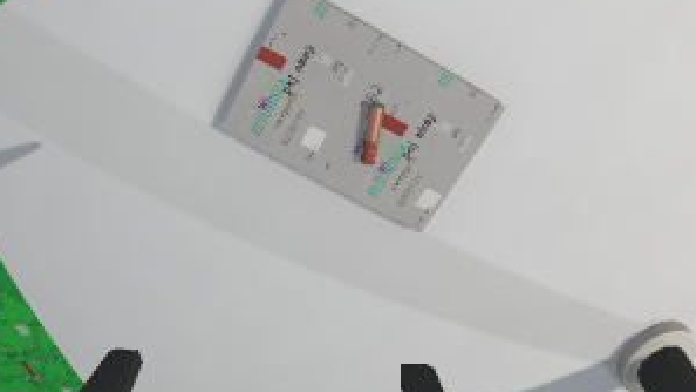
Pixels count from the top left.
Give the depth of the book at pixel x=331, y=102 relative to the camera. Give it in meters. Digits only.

0.377

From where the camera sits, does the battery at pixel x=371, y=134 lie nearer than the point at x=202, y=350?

Yep.

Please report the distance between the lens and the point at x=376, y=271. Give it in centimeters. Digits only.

45.5

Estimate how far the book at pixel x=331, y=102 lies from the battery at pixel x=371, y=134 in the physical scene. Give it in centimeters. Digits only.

3.6

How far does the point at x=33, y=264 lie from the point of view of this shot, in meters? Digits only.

0.474

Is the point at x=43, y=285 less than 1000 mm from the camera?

Yep.

